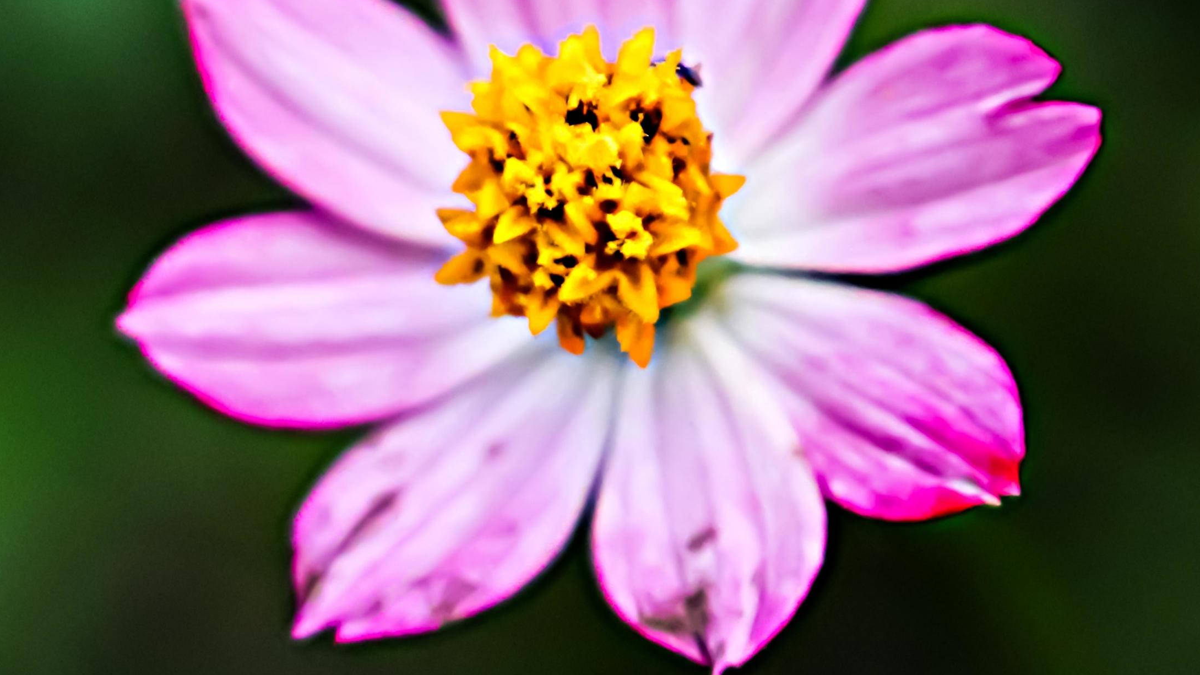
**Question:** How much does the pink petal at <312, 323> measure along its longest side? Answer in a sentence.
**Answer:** I'd say 0.019 meters.

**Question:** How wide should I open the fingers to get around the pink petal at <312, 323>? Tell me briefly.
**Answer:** Best guess: 0.010 meters.

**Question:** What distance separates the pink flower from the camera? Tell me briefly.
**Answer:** About 0.085 meters from the camera.

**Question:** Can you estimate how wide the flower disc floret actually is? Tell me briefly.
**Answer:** Approximately 0.014 meters.

